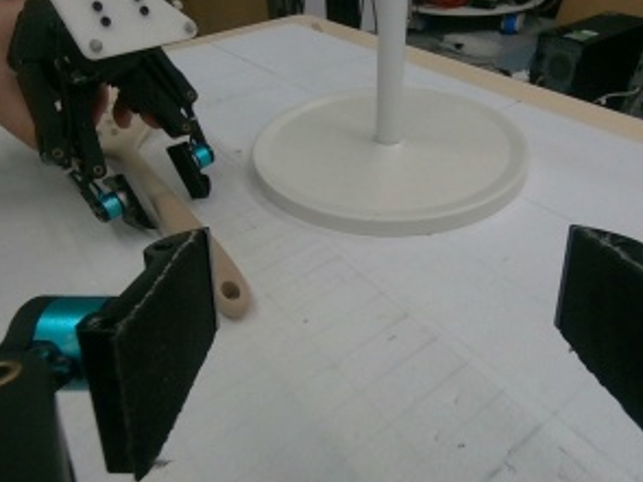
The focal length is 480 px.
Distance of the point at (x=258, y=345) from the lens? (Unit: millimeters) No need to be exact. approx. 230mm
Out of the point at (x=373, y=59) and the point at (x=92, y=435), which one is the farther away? the point at (x=373, y=59)
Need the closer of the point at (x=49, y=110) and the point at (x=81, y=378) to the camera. the point at (x=81, y=378)
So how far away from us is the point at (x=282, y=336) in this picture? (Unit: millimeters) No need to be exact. approx. 233mm
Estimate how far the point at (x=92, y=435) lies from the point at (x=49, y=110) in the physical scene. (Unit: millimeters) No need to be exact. approx. 171mm
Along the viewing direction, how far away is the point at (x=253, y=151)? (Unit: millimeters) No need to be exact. approx. 364mm
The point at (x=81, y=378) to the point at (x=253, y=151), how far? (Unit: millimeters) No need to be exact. approx. 307mm
